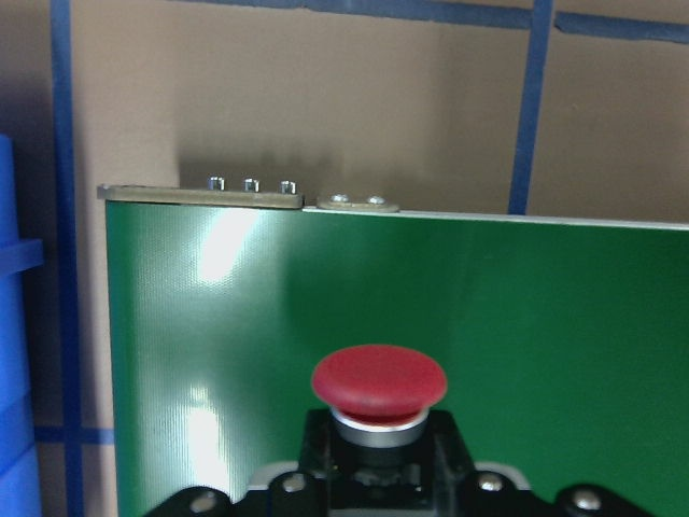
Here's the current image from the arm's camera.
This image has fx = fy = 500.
Work out how far the spot at pixel column 580, row 70 is from the camera's viewpoint. In centimetres, please. Leave out the unit.
=> 25.7
Work out how far the spot at pixel column 243, row 338 is from the camera's viewpoint. In centimetres, please. Leave out the unit.
=> 20.6
Work out how far the spot at pixel column 492, row 479 is from the camera's viewpoint. In centimetres, please. Leave out the unit.
=> 11.3
